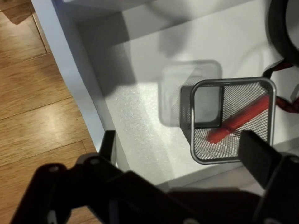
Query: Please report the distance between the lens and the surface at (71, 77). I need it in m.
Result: Approximately 0.211 meters.
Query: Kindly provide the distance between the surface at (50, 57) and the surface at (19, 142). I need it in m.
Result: It comes to 0.275 meters.
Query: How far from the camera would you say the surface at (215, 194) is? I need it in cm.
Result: Approximately 9.5 centimeters.
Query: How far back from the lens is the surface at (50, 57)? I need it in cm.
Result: Close to 63.9 centimeters.
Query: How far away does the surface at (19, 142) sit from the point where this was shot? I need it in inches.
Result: 26.6 inches, roughly.
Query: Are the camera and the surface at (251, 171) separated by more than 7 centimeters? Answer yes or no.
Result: yes
